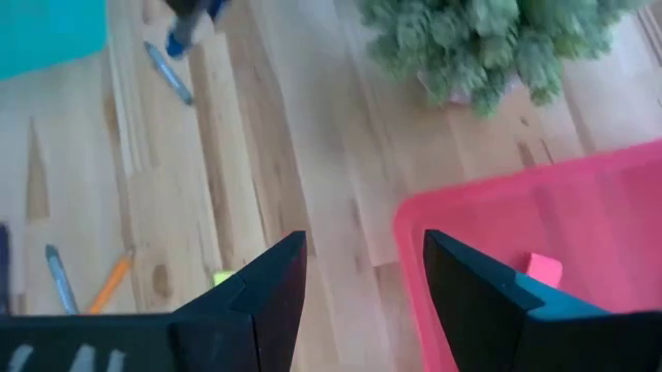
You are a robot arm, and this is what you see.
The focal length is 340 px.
> How far off is the pink eraser at (540, 270) from whoever took this picture?
Options: 409 mm | 247 mm | 90 mm | 149 mm
247 mm
> How far back from the lens is the spot at pixel (244, 214)?
Options: 202 mm | 305 mm
305 mm
> Where along the depth axis is the spot at pixel (495, 177), counting from the camera?
Options: 268 mm | 128 mm | 62 mm
268 mm
> What is the true 3D distance from the spot at pixel (375, 119) to the pink eraser at (540, 270)?
Options: 174 mm | 742 mm | 1533 mm | 359 mm
174 mm
> How far from the camera would you say the spot at pixel (307, 16) is?
Options: 316 mm | 206 mm
316 mm
> Which is further off, the spot at pixel (107, 298) or the spot at pixel (530, 44)?
Options: the spot at pixel (107, 298) | the spot at pixel (530, 44)
the spot at pixel (107, 298)
